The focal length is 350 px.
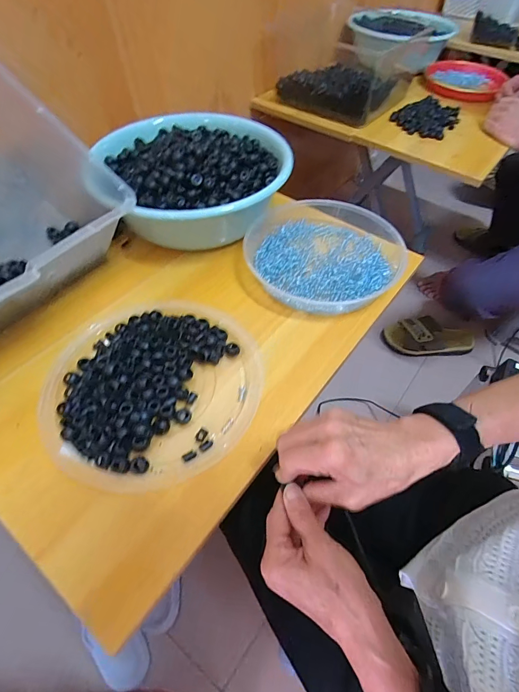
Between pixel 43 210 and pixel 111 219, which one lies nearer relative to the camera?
pixel 111 219

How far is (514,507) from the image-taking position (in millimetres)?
333

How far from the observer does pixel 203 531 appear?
328 mm

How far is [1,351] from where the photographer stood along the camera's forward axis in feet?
1.54

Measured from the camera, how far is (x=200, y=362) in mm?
431

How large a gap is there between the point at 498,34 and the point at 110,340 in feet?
5.18

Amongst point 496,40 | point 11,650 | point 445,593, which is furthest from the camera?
point 496,40

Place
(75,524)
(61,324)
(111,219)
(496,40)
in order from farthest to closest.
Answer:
(496,40) → (61,324) → (111,219) → (75,524)

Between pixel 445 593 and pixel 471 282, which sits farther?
pixel 471 282

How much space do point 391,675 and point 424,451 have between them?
14.5cm

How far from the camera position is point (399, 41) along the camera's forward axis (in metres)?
0.88

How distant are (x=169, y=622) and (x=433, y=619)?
58.1 centimetres

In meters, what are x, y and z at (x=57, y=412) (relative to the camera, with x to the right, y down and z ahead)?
(-0.213, 0.072, 0.389)

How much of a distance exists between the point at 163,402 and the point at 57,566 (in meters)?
0.16

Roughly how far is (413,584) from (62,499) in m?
0.34

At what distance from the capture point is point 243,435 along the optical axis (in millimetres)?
377

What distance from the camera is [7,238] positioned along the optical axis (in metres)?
0.51

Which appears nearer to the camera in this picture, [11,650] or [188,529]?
[188,529]

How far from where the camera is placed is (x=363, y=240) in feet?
1.84

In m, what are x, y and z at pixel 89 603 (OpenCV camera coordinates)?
(-0.132, 0.204, 0.282)

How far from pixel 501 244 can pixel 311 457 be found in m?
1.40

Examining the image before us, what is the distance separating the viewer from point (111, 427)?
37.7 cm

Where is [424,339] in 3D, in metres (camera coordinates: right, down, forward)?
(0.488, -0.016, 0.998)
